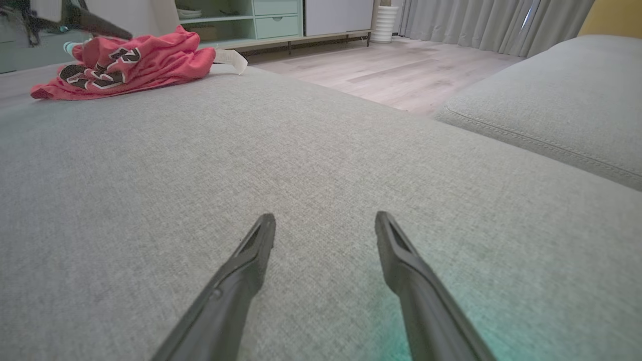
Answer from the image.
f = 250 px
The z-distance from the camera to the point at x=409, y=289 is 0.07 m.
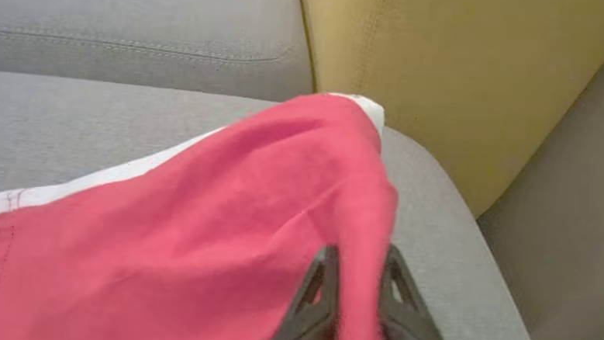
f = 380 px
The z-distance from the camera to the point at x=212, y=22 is 0.49 m.
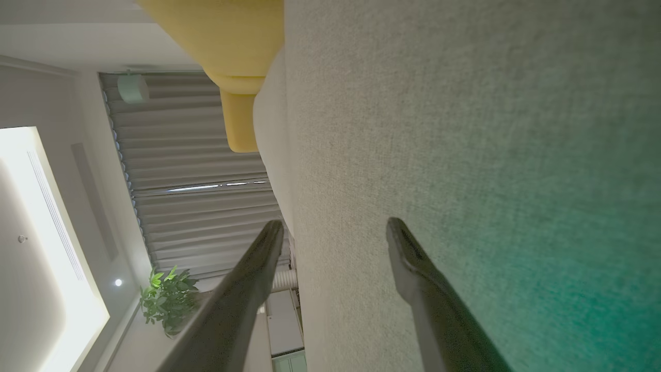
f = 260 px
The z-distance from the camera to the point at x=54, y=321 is 2.25 m.
